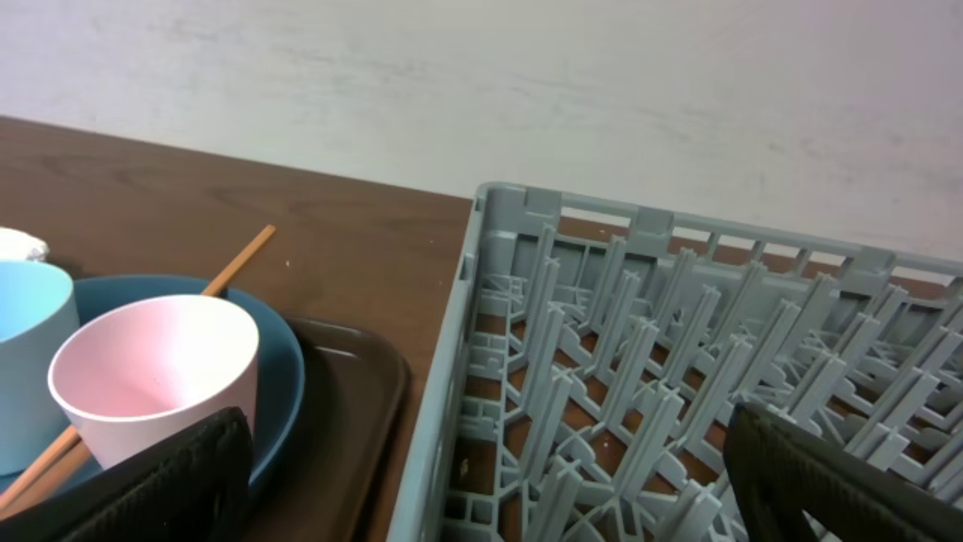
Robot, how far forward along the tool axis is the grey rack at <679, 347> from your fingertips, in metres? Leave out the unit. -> 0.215
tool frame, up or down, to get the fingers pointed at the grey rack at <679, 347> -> down
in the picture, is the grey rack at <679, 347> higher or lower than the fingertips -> higher
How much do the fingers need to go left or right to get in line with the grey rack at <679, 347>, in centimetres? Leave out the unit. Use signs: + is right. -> 13.9
